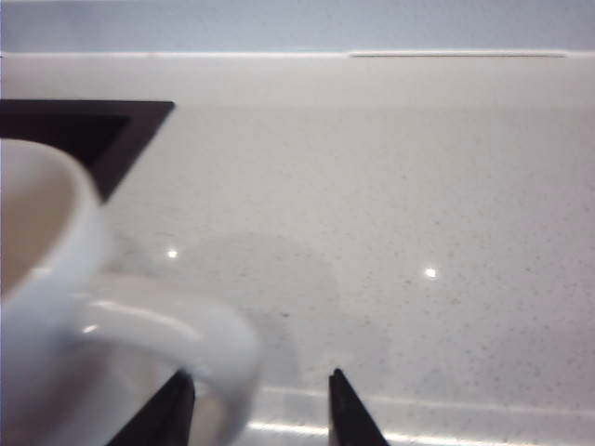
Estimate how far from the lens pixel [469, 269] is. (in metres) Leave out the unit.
0.194
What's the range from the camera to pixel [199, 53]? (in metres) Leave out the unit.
0.407
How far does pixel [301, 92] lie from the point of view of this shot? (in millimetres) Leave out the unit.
345
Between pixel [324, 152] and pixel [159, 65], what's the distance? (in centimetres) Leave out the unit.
21.8
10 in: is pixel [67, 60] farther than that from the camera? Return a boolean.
true
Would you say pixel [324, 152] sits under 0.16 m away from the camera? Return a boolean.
false
